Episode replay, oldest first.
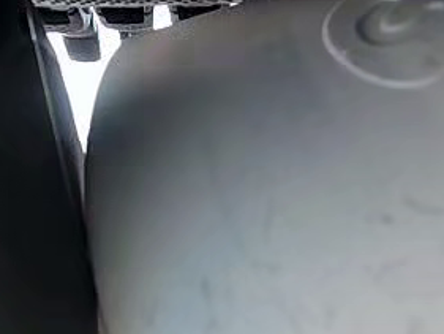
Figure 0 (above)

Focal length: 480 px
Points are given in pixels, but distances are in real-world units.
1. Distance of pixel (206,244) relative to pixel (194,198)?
0.6 cm
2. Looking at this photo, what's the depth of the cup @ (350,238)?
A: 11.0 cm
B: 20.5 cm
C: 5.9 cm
C
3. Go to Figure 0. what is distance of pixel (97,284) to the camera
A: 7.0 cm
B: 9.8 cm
A
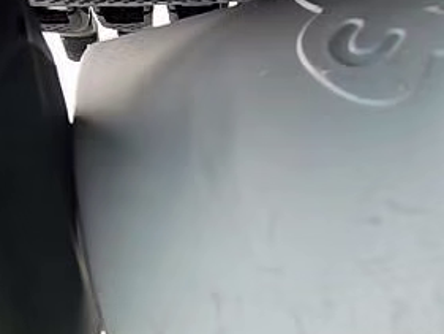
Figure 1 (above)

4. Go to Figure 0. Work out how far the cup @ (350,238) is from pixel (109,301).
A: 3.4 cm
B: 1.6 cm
A
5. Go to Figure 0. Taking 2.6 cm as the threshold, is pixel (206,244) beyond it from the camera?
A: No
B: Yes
B
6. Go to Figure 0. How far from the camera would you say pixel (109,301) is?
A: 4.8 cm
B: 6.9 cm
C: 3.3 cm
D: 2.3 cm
B
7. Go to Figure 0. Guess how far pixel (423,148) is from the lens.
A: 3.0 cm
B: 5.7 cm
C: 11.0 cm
B
